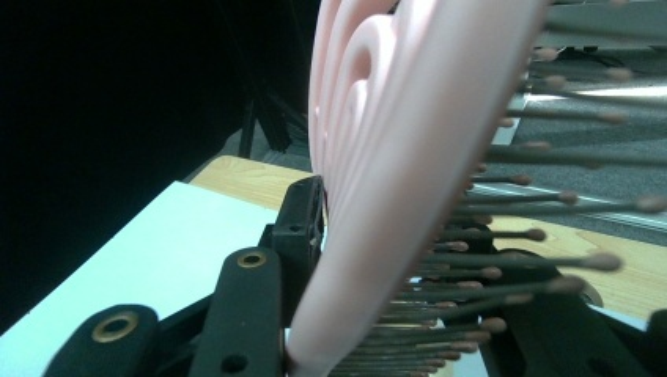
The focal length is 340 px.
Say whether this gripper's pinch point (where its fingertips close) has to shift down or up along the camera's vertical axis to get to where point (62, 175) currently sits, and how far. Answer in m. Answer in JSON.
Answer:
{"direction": "up", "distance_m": 0.043}

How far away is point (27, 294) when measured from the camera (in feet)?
2.573

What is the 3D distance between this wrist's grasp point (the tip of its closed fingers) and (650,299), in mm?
326

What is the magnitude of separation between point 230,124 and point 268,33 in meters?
0.395

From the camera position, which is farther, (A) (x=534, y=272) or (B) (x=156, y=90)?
(B) (x=156, y=90)

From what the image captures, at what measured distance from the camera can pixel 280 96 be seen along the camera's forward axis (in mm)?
1497

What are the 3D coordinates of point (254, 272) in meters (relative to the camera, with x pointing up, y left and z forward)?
(-0.017, 0.016, 0.070)

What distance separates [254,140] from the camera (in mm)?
1608

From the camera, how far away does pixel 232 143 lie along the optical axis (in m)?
1.528

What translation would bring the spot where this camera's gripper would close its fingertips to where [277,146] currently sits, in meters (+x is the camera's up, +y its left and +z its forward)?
(0.207, 0.263, 1.490)

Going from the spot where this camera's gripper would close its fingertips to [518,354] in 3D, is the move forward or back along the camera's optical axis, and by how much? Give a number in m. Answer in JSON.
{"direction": "back", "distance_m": 0.056}

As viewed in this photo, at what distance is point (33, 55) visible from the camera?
0.753m

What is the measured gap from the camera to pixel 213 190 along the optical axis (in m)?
0.546

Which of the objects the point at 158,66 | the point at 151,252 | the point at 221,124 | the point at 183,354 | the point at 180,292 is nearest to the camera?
the point at 183,354

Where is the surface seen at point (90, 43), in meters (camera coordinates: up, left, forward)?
(0.373, 0.614, 0.862)

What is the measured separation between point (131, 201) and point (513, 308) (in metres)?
1.152

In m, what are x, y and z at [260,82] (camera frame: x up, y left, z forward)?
(0.444, 0.296, 1.413)

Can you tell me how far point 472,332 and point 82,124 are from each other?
1.056 metres

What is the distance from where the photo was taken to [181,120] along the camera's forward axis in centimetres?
117.8

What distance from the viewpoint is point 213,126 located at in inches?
52.38

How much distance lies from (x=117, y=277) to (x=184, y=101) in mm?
891

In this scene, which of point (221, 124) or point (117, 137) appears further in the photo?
point (221, 124)

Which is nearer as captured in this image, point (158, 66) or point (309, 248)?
point (309, 248)

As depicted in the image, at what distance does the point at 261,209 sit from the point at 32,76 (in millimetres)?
700

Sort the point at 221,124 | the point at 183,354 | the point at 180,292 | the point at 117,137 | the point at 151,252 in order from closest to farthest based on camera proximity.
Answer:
the point at 183,354, the point at 180,292, the point at 151,252, the point at 117,137, the point at 221,124

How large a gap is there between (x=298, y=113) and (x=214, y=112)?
36.4 cm

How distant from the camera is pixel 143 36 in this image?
1.001 m
